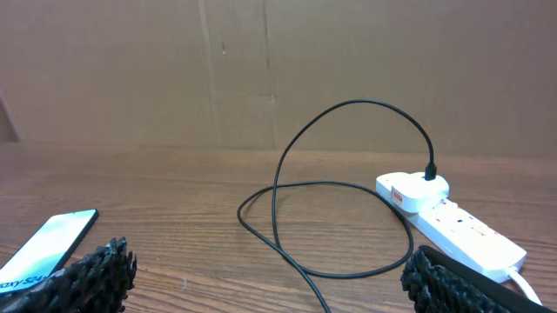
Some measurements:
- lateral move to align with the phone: 12 inches left
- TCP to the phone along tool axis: 8 inches
